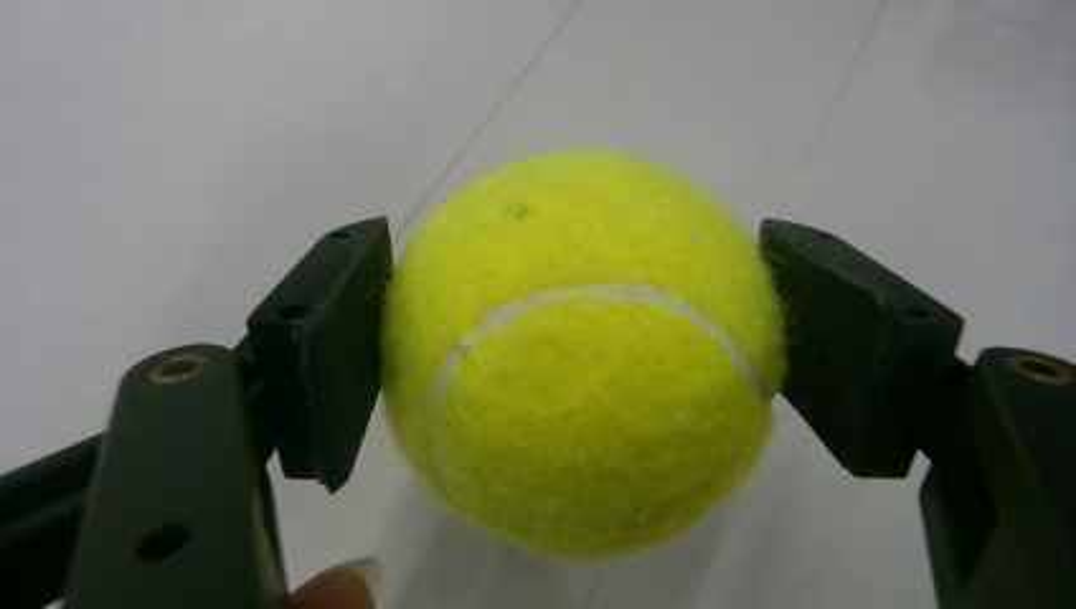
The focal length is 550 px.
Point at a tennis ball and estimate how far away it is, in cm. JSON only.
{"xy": [584, 333], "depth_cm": 7.1}
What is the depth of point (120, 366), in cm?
14.1
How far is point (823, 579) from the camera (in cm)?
12.8
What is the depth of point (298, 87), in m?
0.175
